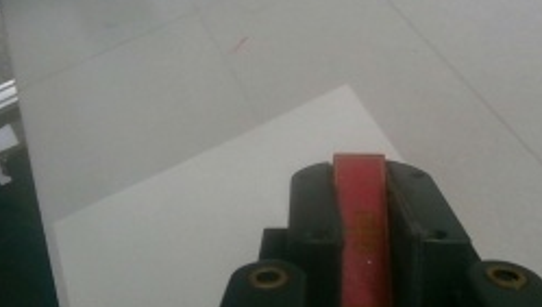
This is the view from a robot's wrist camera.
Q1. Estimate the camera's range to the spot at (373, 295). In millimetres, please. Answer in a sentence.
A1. The depth of the spot at (373, 295) is 85 millimetres.

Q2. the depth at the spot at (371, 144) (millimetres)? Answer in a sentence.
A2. In this image, the depth of the spot at (371, 144) is roughly 205 millimetres.

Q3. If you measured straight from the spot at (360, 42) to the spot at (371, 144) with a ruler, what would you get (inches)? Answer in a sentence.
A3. The distance of the spot at (360, 42) from the spot at (371, 144) is about 2.5 inches.

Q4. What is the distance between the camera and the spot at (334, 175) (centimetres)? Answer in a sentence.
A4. The depth of the spot at (334, 175) is 10.4 centimetres.

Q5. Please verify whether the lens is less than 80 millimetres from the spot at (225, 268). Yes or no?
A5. No.

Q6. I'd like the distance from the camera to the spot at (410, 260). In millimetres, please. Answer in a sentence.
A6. The spot at (410, 260) has a depth from the camera of 75 millimetres.

